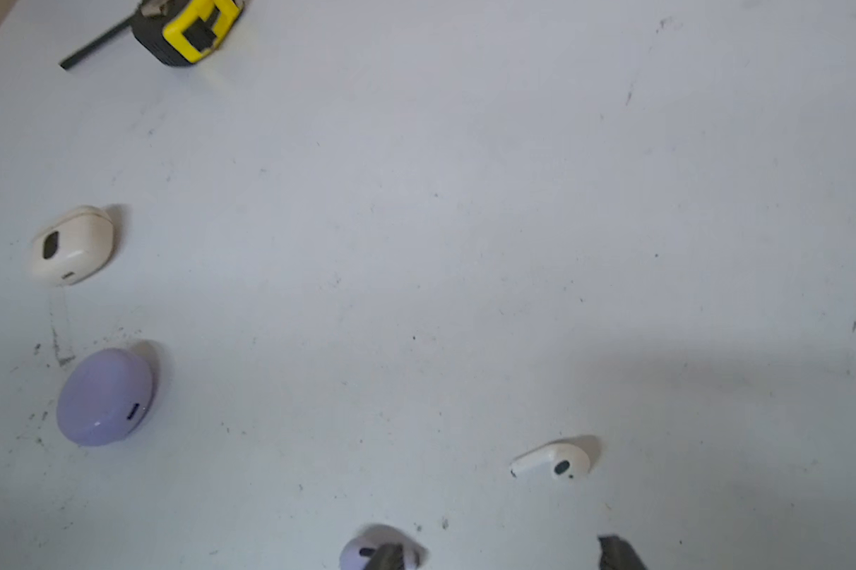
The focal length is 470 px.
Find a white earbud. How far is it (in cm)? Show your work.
Pixel: (562, 458)
Endpoints: (513, 461), (589, 461)
Size in the image = 589 − 513 = 76 px
Physical size ≈ 3.1 cm
Distance from the camera = focal length × physical size ÷ size in the image = 470 × 3.1 ÷ 76 = 19.2 cm
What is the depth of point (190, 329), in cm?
27.7
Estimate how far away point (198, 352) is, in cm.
27.0
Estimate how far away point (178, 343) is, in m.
0.276
